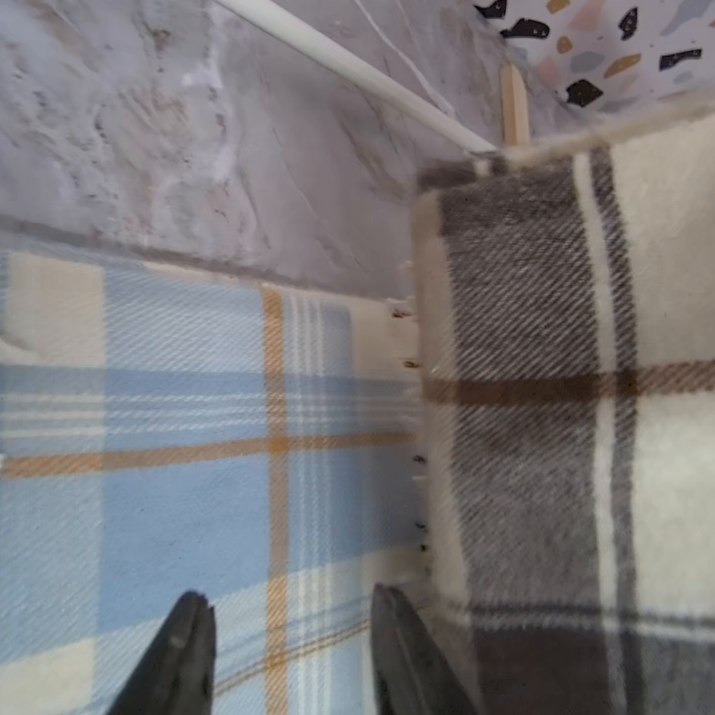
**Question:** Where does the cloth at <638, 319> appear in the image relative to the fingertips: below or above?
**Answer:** above

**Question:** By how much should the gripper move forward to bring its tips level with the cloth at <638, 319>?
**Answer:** around 0.085 m

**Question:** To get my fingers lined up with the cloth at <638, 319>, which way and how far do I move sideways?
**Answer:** right 0.116 m

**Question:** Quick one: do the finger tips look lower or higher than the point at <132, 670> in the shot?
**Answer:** higher

